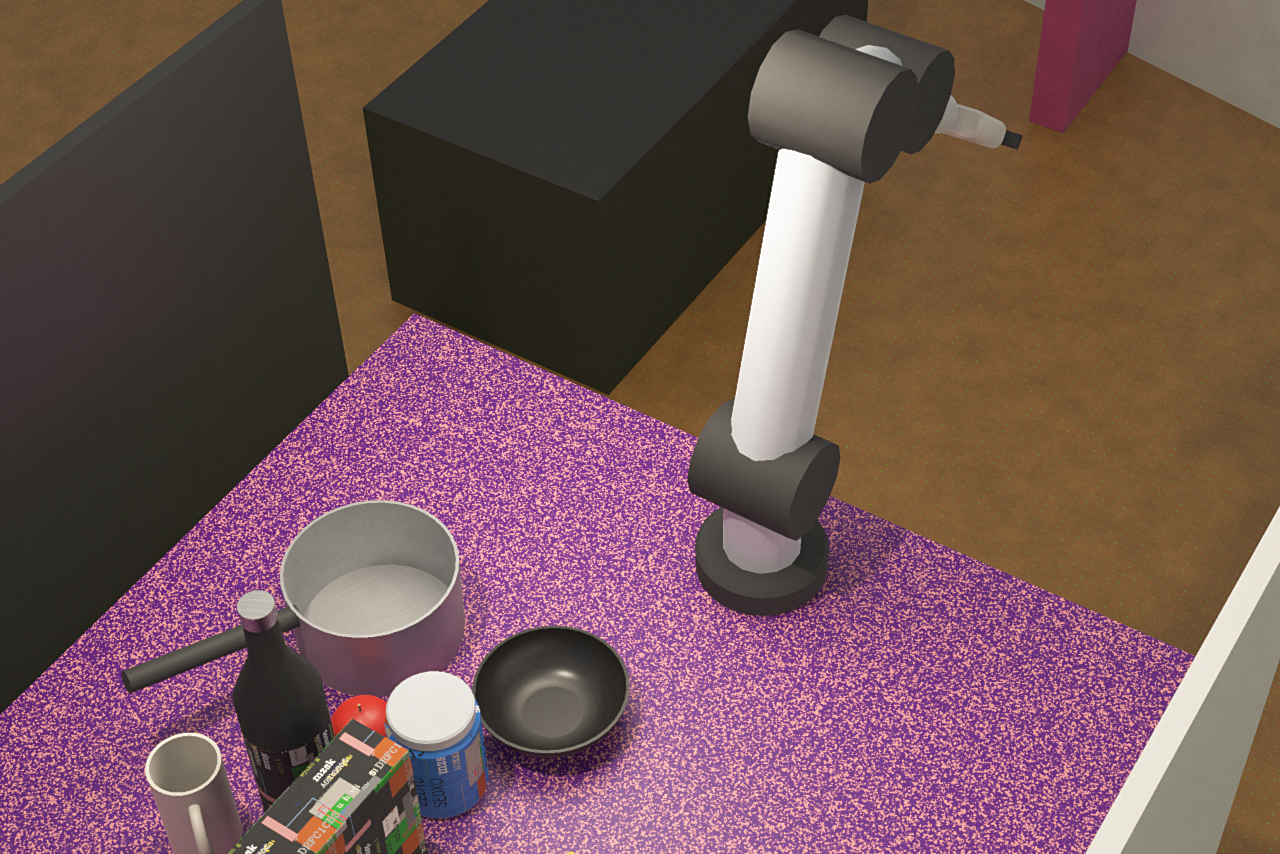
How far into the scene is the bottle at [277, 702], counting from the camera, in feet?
About 5.5 ft
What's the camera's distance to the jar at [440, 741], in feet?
About 5.8 ft
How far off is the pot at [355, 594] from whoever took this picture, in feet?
About 6.7 ft
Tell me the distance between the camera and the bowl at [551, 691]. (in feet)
About 6.4 ft
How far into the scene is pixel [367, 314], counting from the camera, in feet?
About 11.6 ft
